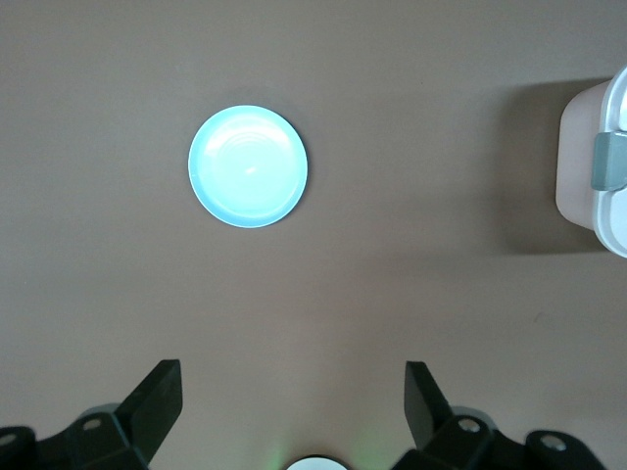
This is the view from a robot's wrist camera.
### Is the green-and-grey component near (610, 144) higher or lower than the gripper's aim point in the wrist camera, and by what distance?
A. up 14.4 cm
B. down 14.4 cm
A

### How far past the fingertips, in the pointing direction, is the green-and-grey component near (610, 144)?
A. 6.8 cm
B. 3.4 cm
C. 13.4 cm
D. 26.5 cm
D

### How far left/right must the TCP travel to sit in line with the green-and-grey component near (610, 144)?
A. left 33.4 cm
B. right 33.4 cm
B

